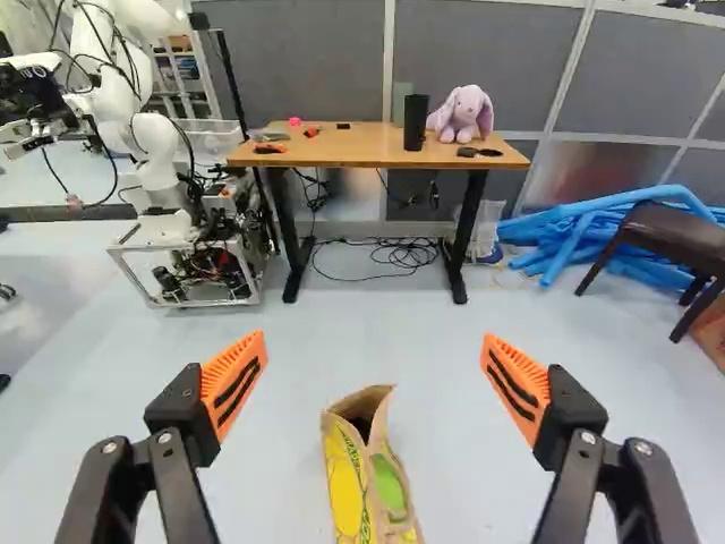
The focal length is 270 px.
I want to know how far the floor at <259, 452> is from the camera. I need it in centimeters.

The camera is 87.5 cm from the floor at <259, 452>.

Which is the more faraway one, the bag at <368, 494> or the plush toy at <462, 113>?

The plush toy is further.

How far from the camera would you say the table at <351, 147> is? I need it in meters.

I'd say 1.026 m.

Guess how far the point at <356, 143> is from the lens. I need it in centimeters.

About 107.3 cm from the camera.

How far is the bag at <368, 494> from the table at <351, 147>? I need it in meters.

Roughly 1.069 m in a straight line.

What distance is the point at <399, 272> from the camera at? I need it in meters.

The camera is 1.565 m from the point at <399, 272>.

